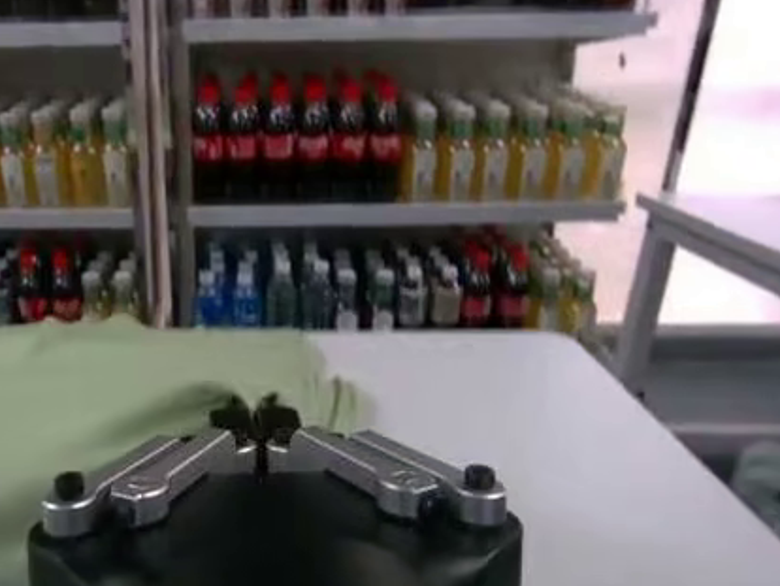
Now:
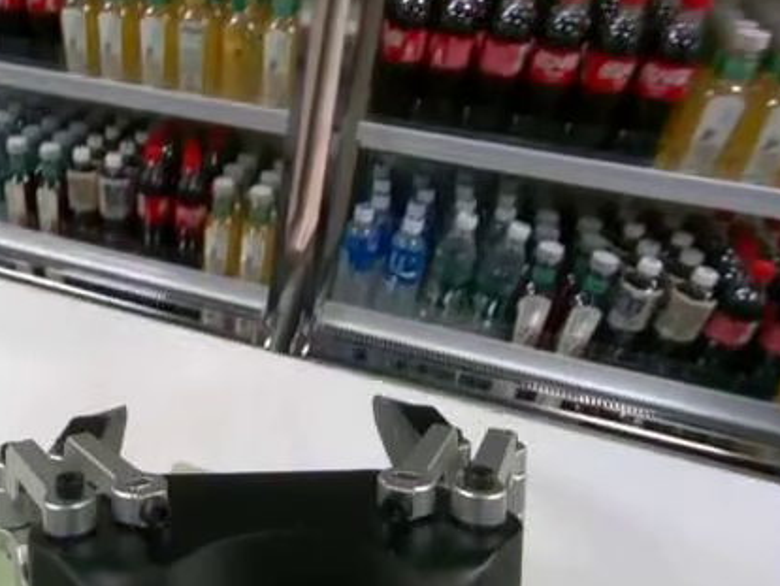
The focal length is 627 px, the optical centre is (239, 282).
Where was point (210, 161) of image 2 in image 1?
[75, 260]
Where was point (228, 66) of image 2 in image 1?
[78, 183]
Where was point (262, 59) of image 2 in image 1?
[104, 173]
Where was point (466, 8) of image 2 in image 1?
[245, 116]
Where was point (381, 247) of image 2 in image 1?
[225, 300]
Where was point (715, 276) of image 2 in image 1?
[455, 269]
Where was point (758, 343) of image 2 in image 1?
[496, 312]
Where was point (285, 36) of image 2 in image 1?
[118, 154]
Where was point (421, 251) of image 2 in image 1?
[256, 297]
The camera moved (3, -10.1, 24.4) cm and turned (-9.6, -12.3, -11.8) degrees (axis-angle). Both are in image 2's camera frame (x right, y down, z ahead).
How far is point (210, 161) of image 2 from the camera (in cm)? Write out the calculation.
Same point in image 1: (75, 260)
Lens distortion: small
With the camera's turn undone = (75, 260) rotated by (9.6, 12.3, 11.8) degrees = (229, 136)
Parallax in y = 136 − 161 = -25 px
Pixels from centre = 136 − 282 = -146 px
Depth = (focal length × move down − pixels from centre × move ahead) ÷ parallax = (627 × (-10.1) − (-146) × 24.4) ÷ (-25) = (-6332.7 − (-3562.4)) ÷ (-25) = -2770.3 ÷ (-25) = 110.8 cm
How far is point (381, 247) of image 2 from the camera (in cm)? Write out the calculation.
Same point in image 1: (225, 300)
Lens distortion: small
With the camera's turn undone = (225, 300) rotated by (9.6, 12.3, 11.8) degrees = (369, 205)
Parallax in y = 205 − 247 = -42 px
Pixels from centre = 205 − 282 = -77 px
Depth = (focal length × move down − pixels from centre × move ahead) ÷ parallax = (627 × (-10.1) − (-77) × 24.4) ÷ (-42) = (-6332.7 − (-1878.8)) ÷ (-42) = -4453.9 ÷ (-42) = 106.0 cm
